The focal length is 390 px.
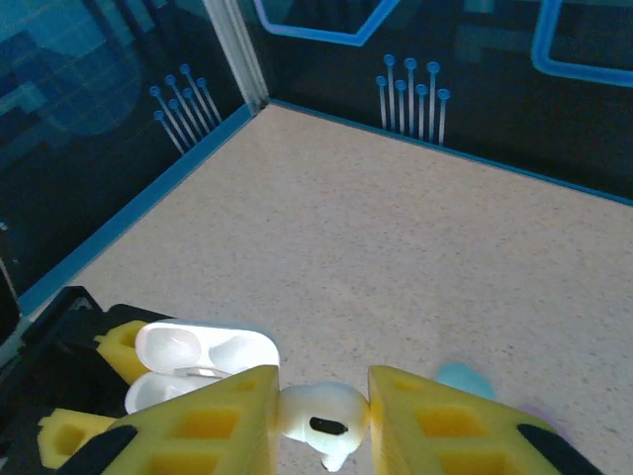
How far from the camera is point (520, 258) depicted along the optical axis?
0.482 meters

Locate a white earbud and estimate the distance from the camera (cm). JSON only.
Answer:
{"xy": [315, 404], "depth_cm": 8.6}

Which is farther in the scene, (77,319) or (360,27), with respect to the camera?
(360,27)

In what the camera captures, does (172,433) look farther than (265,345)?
No

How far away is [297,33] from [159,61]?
0.815ft

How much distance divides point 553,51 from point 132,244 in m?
0.664

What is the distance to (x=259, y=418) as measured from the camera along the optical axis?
6.6 cm

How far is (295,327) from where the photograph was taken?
493mm

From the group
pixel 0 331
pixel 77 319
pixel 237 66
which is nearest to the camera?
pixel 0 331

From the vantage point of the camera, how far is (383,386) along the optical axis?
0.253ft

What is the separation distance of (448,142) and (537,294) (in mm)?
296

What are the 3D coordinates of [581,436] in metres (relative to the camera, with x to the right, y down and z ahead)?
(0.247, 0.183, 0.359)

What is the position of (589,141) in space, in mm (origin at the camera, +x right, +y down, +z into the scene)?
(351, -130, 495)

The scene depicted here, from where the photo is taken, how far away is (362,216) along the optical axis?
580mm

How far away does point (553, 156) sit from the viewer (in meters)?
0.542

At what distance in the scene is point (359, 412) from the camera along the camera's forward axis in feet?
0.282

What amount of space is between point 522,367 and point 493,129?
34.4cm

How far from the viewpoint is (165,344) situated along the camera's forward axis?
0.154 m
